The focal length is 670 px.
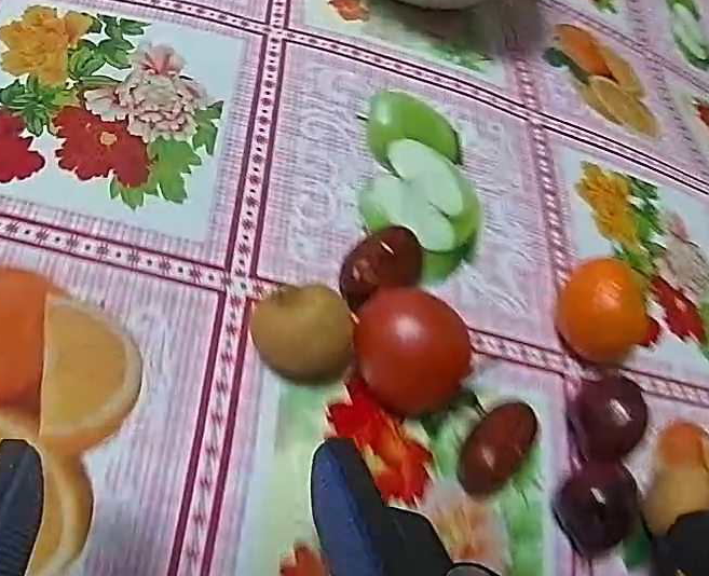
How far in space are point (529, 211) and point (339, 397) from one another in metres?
0.119

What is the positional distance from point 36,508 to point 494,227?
0.191 metres

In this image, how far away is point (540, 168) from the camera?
0.276 metres

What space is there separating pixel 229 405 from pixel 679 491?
15.0cm

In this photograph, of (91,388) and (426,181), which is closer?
(91,388)

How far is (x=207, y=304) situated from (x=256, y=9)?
0.143 metres

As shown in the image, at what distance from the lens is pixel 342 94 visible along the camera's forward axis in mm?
252

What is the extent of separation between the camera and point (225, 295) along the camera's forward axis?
191 millimetres

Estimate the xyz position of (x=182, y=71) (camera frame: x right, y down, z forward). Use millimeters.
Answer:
(-60, -79, 228)

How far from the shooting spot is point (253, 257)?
0.201 m

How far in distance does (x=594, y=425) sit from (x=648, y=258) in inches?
4.43

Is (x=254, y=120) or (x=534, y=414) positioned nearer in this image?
(x=534, y=414)

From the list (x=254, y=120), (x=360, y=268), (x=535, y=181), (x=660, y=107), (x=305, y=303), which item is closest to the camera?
(x=305, y=303)

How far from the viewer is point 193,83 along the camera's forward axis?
0.227 m

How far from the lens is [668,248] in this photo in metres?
0.287

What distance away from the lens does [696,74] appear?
412 millimetres

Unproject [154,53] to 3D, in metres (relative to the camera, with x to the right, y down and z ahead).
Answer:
(-0.071, -0.088, 0.228)

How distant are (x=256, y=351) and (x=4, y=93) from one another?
0.406 ft

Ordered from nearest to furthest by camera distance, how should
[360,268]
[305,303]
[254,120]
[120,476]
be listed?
[120,476], [305,303], [360,268], [254,120]

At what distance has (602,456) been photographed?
19.8 cm

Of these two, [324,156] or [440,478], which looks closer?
[440,478]

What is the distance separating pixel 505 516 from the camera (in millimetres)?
189

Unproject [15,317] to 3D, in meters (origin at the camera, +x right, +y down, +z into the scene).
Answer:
(-0.090, 0.008, 0.162)
